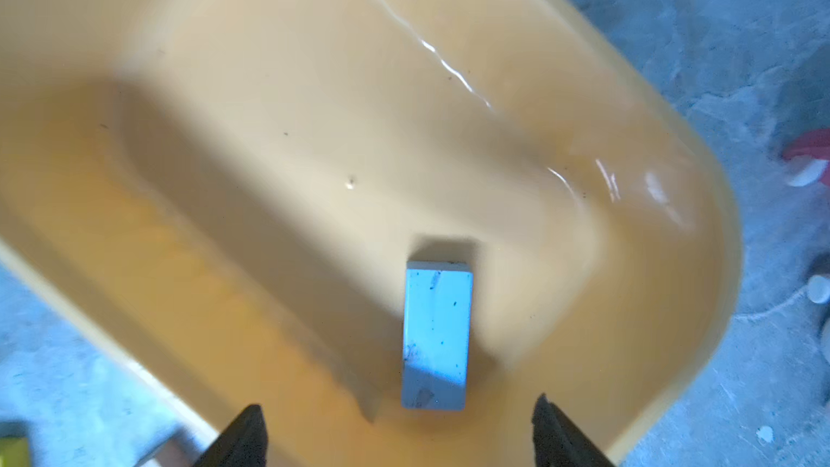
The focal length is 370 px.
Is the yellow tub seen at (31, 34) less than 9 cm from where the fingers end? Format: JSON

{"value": false}

